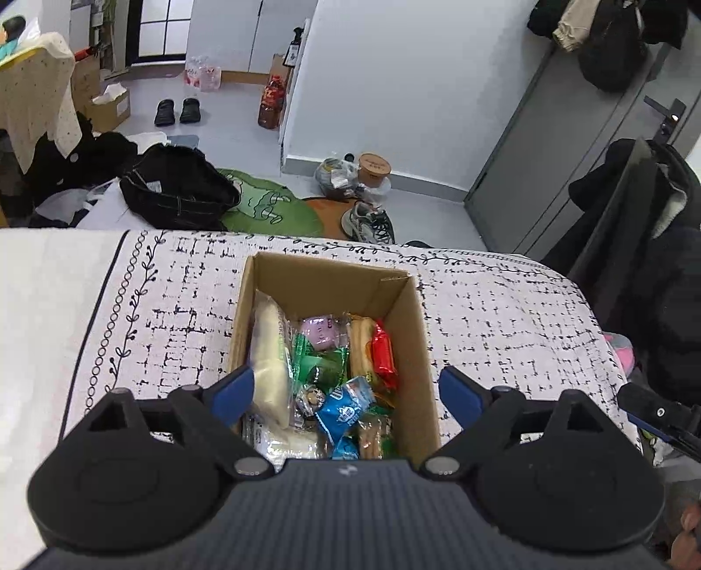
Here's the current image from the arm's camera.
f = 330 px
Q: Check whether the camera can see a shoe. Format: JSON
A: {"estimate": true}
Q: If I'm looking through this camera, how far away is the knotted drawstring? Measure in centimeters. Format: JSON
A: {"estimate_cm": null}
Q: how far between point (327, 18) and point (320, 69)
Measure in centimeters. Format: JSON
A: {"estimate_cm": 21.5}
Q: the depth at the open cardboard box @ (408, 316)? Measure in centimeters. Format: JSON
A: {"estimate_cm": 30.1}
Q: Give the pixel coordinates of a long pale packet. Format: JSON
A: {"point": [270, 351]}
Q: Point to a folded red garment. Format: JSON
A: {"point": null}
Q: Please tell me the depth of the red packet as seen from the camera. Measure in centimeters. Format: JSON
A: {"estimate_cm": 29.7}
